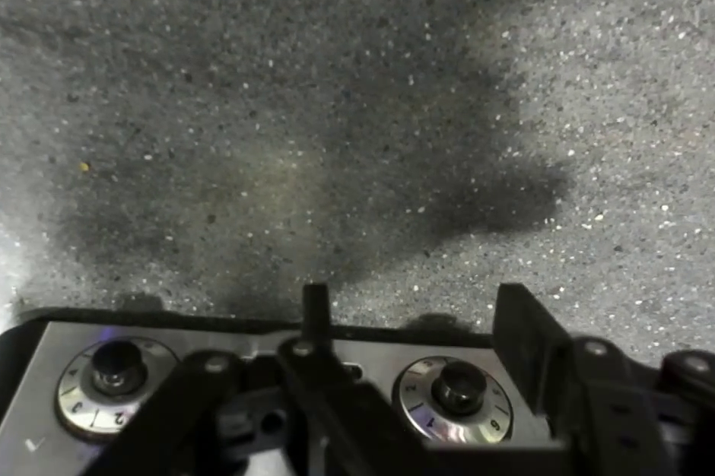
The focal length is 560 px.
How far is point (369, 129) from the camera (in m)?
0.206
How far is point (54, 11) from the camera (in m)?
0.178
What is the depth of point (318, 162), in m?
0.215
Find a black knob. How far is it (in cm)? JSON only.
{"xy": [459, 386], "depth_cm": 22.6}
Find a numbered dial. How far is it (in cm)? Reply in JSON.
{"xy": [110, 379], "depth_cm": 21.4}
